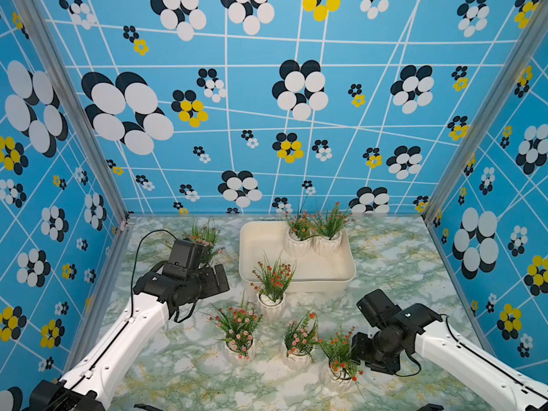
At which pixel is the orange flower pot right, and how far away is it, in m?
(338, 217), 1.031 m
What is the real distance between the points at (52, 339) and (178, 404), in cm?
38.6
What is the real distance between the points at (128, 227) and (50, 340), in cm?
49.3
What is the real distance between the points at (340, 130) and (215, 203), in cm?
51.9
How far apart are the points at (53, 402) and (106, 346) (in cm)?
9.2
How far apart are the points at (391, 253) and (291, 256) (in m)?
0.351
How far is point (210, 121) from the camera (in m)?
0.981
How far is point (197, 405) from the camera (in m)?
0.811
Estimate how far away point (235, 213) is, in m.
1.265
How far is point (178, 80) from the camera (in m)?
0.888
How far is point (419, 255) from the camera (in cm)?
110.7
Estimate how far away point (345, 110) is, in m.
0.953
